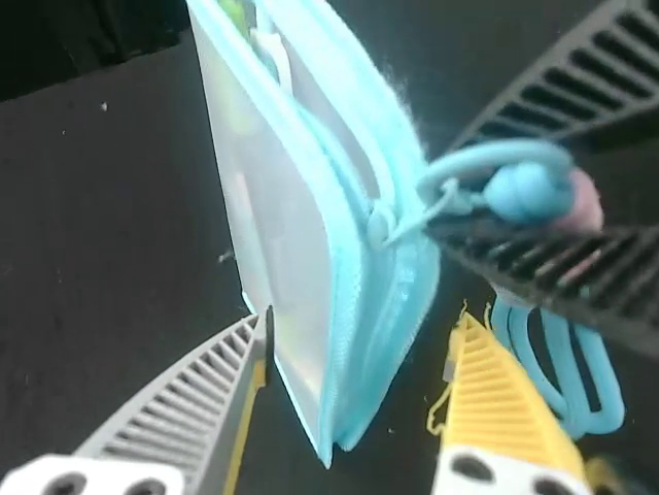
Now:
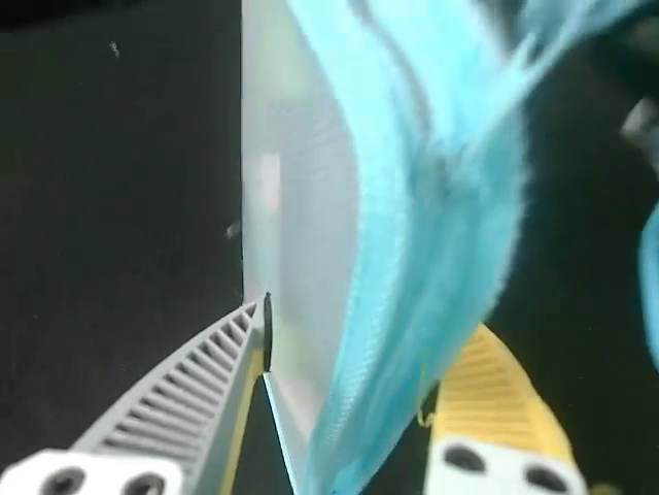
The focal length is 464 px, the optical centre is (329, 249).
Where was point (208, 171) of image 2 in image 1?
[197, 197]
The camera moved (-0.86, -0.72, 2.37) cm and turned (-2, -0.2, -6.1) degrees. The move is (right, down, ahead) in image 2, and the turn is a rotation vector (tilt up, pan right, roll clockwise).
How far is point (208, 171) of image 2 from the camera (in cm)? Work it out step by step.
Same point in image 1: (197, 197)
Lens distortion: small
Without the rotation = (197, 197) rotated by (2, 0.2, 6.1) degrees = (205, 167)
Shift in y = 167 - 171 = -4 px, too small to triangulate
Depth ~ 37.0 cm
